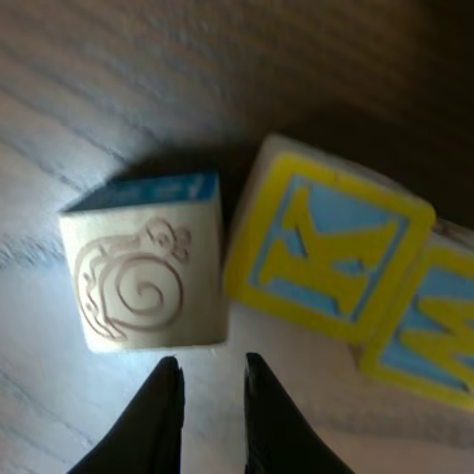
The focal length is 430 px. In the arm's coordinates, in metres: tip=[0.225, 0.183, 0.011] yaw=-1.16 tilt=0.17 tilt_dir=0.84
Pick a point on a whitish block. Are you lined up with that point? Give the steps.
Whitish block: at (145, 279)
Going straight down, the gripper lands at: (210, 333)
Gap right in the picture ≈ -0.011 m
Gap up in the picture ≈ 0.028 m
Picture right, in the arm's axes = (cos(yaw), sin(yaw)) = (cos(-1.16), sin(-1.16)) = (0.399, -0.917)
Picture up, in the arm's axes = (-sin(yaw), cos(yaw)) = (0.917, 0.399)
Move = gap right × picture right + gap up × picture up = -0.011 × (0.399, -0.917) + 0.028 × (0.917, 0.399) = (0.021, 0.021) m
Goal = tip + move = (0.225, 0.183) + (0.021, 0.021) = (0.246, 0.204) m
Length of the move = √(0.021² + 0.021²) = 0.030 m
Lined up (within 0.02 m)? 0.030 ≥ 0.02, so no
